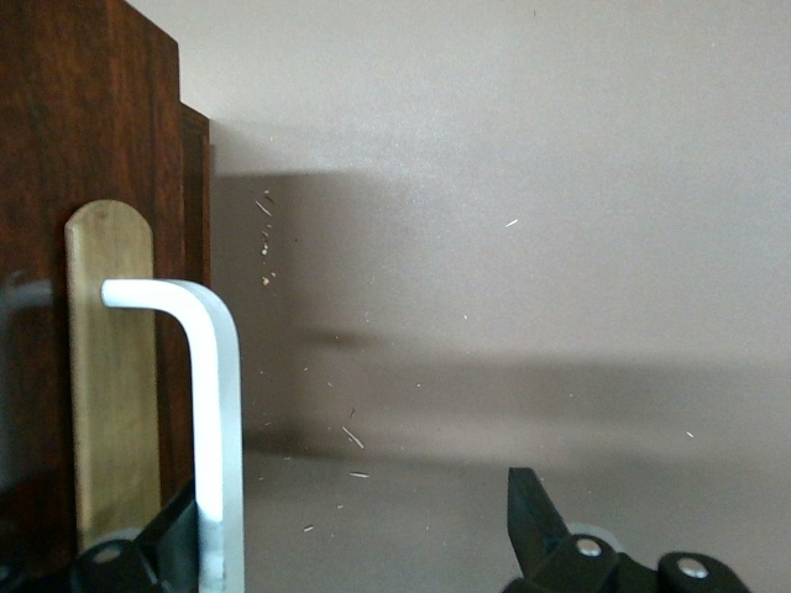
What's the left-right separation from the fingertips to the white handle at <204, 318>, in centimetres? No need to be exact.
left 4 cm
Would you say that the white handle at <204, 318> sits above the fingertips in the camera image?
yes
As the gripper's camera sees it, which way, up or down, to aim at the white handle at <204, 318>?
up
